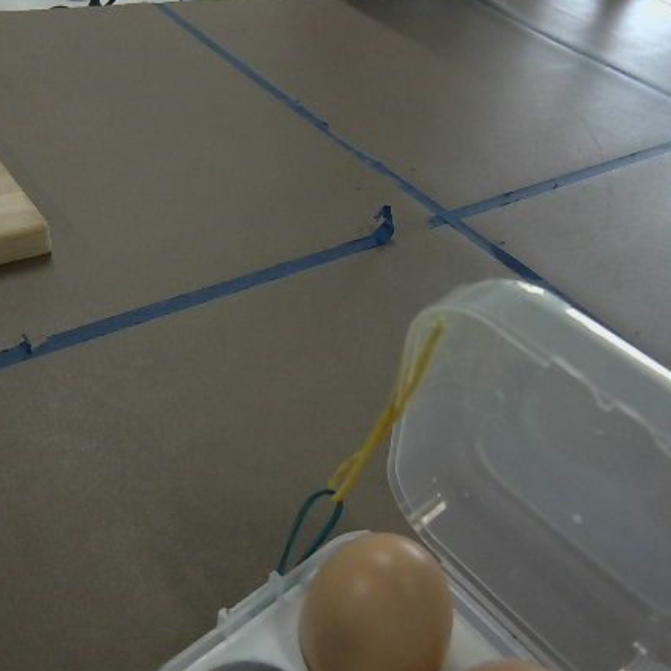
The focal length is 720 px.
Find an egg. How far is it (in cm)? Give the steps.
Location: (375, 621)
Edges: (299, 616), (452, 616)
Span in the image = 452 - 299 = 153 px
True span ≈ 4.2 cm
Distance from the camera = focal length * true span / span in the image = 720 * 4.2 / 153 = 19.8 cm
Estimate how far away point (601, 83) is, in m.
0.73
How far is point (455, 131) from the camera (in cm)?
57.5
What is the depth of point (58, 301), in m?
0.34
